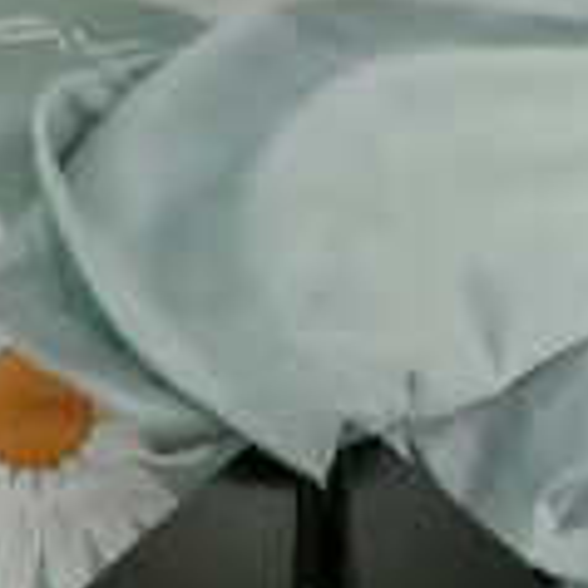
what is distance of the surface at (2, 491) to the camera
34.4 cm
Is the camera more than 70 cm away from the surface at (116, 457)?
No
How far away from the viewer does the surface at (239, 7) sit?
40.3 cm
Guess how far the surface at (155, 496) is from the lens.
36.9 cm
